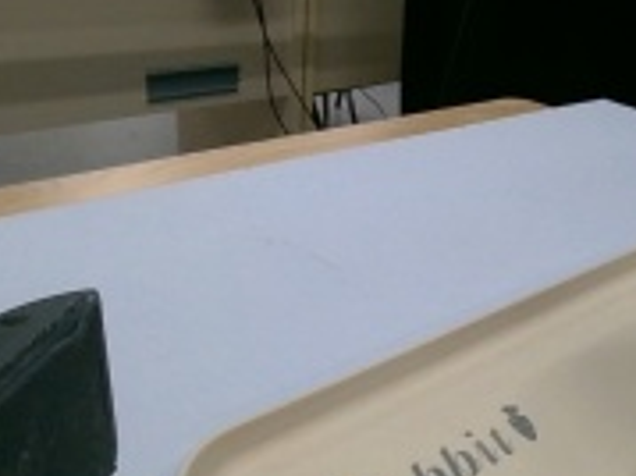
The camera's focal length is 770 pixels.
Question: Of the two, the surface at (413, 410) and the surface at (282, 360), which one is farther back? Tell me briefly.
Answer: Looks like the surface at (282, 360).

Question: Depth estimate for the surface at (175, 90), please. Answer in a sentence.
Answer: It's 1396 millimeters away.

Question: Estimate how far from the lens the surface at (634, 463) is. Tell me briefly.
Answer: About 232 millimeters from the camera.

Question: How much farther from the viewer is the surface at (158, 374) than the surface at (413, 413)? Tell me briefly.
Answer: About 82 millimeters.

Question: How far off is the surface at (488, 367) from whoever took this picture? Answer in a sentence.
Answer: The surface at (488, 367) sits about 299 millimeters away.

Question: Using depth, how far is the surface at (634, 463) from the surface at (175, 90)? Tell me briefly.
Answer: Just about 1258 millimeters.

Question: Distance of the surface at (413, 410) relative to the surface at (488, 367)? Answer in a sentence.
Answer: That's roughly 35 millimeters.

